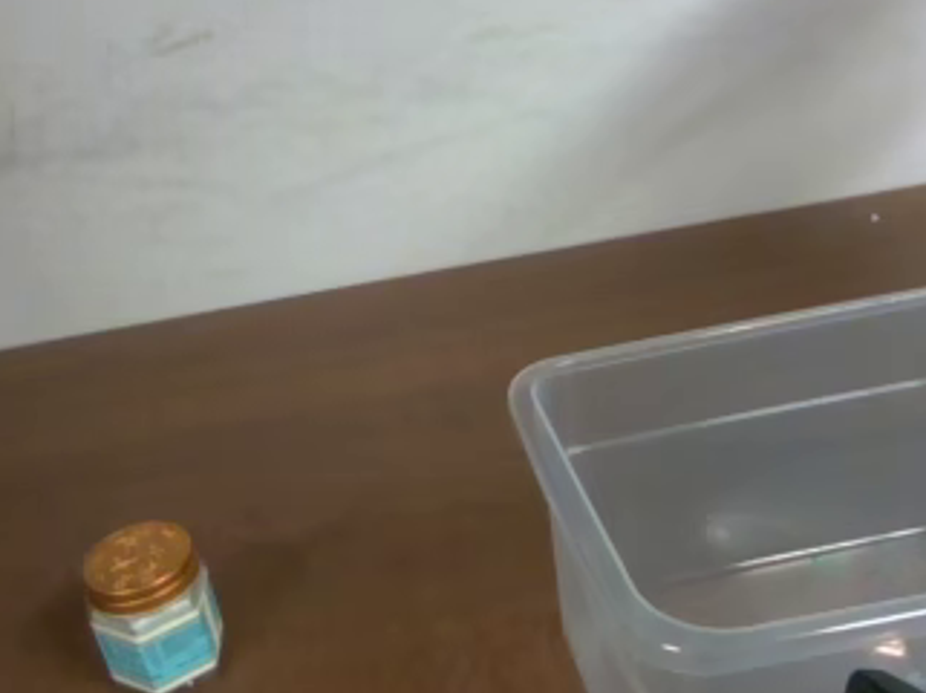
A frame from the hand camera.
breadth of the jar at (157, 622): 1.6 in.
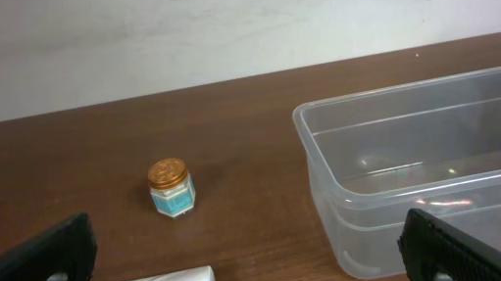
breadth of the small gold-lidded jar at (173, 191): 1.6 in.
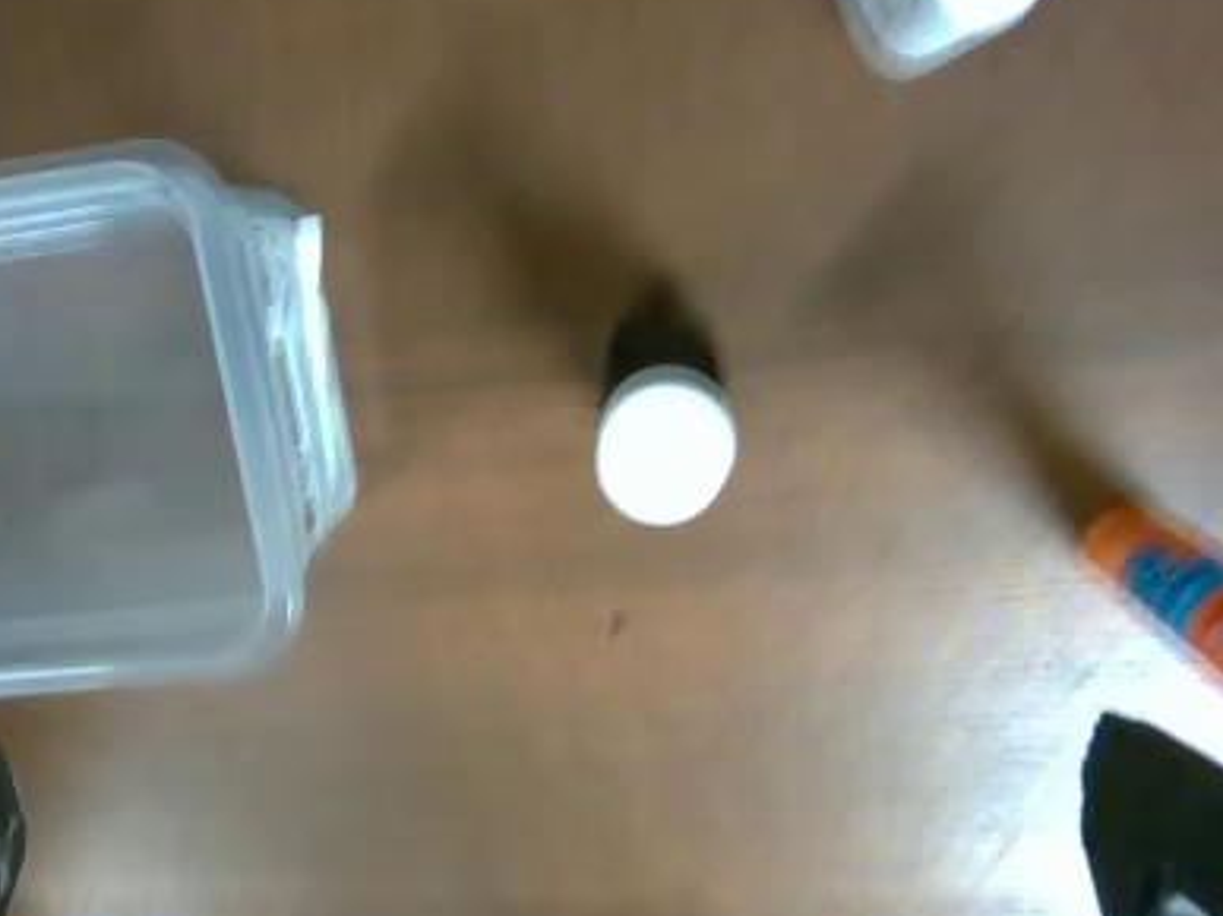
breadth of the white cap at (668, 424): 1.2 in.
